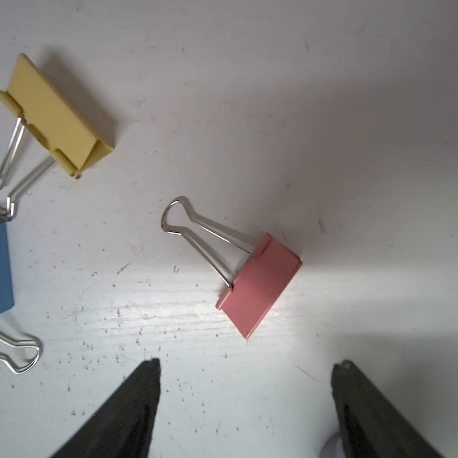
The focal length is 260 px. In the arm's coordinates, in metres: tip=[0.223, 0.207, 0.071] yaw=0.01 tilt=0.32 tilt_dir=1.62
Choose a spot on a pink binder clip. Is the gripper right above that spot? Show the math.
Pink binder clip: pixel (272, 264)
Spot straight below the gripper: (247, 309)
Offset right in the picture ≈ 0.014 m
Offset up in the picture ≈ 0.024 m
Picture right, in the arm's axes = (cos(yaw), sin(yaw)) = (cos(0.01), sin(0.01)) = (1.000, 0.010)
Picture up, in the arm's axes = (-sin(yaw), cos(yaw)) = (-0.010, 1.000)
Move = offset right × picture right + offset up × picture up = 0.014 × (1.000, 0.010) + 0.024 × (-0.010, 1.000) = (0.014, 0.024) m
New position = tip + move = (0.223, 0.207) + (0.014, 0.024) = (0.237, 0.231) m
Distance to move = √(0.014² + 0.024²) = 0.028 m
Lined up (within 0.02 m)? 0.028 ≥ 0.02, so no
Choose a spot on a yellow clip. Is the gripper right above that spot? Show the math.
Yellow clip: pixel (31, 97)
Spot straight below the gripper: (247, 309)
Offset right in the picture ≈ -0.108 m
Offset up in the picture ≈ 0.103 m
Picture right, in the arm's axes = (cos(yaw), sin(yaw)) = (cos(0.01), sin(0.01)) = (1.000, 0.010)
Picture up, in the arm's axes = (-sin(yaw), cos(yaw)) = (-0.010, 1.000)
Move = offset right × picture right + offset up × picture up = -0.108 × (1.000, 0.010) + 0.103 × (-0.010, 1.000) = (-0.109, 0.102) m
New position = tip + move = (0.223, 0.207) + (-0.109, 0.102) = (0.114, 0.309) m
Distance to move = √((-0.109)² + 0.102²) = 0.149 m
Lined up (within 0.02 m)? 0.149 ≥ 0.02, so no
